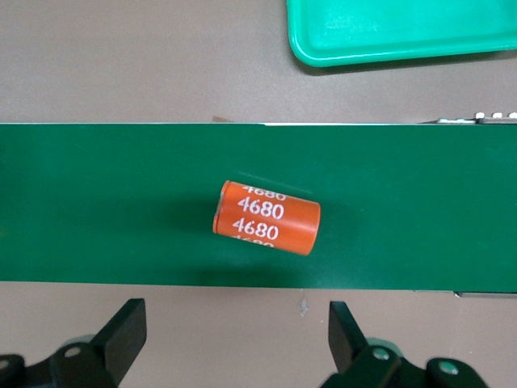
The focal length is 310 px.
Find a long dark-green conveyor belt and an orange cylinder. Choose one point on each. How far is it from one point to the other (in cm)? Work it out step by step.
Long dark-green conveyor belt: at (107, 202), depth ≈ 28.2 cm
Orange cylinder: at (254, 214), depth ≈ 21.6 cm
Gap across the image ≈ 13.5 cm
Depth gap = 28.2 − 21.6 = 6.6 cm
Distance = √(gap across the image² + depth gap²) = √(13.5² + 6.6²) = 15.0 cm
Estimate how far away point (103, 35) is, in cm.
32.5
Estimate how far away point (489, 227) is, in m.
0.273
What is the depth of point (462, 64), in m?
0.315
